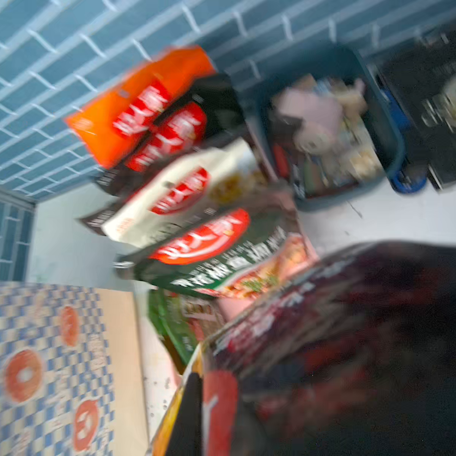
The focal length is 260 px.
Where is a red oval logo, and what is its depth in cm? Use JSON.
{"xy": [211, 239], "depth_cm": 26.5}
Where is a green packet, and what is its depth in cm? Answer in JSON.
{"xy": [190, 317], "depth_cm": 37.6}
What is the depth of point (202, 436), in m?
0.066
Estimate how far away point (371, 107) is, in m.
0.376
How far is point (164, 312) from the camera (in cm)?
34.9
